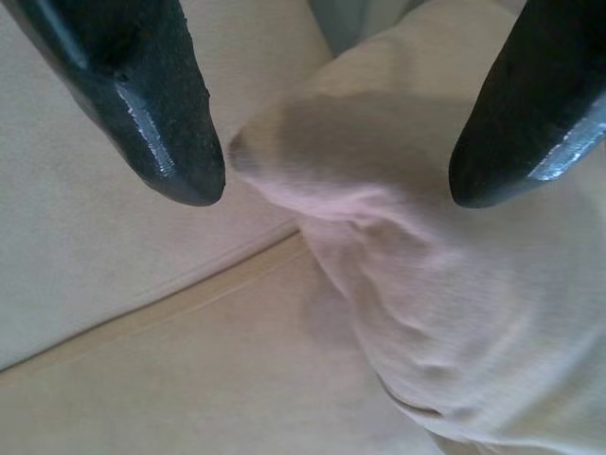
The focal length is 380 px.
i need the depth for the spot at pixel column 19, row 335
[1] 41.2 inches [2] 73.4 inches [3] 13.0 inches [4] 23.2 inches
[3] 13.0 inches
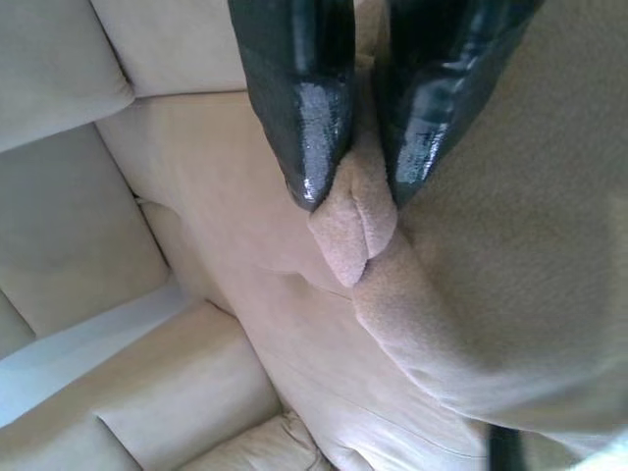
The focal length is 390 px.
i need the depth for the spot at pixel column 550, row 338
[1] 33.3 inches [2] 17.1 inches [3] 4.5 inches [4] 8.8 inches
[3] 4.5 inches
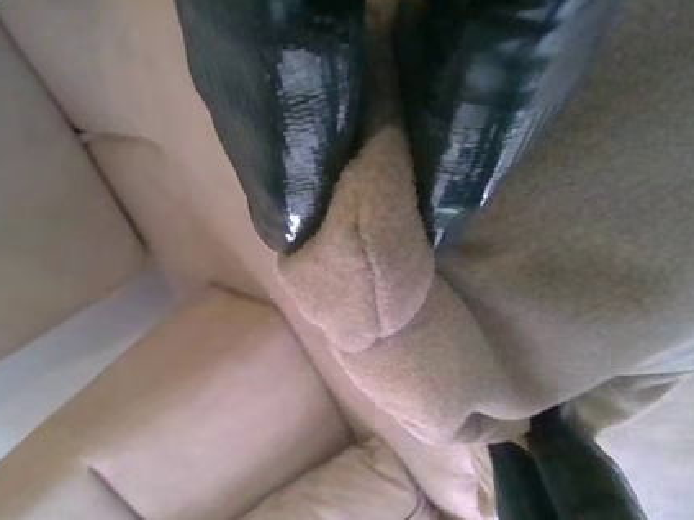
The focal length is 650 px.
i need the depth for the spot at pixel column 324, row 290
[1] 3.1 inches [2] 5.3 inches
[1] 3.1 inches
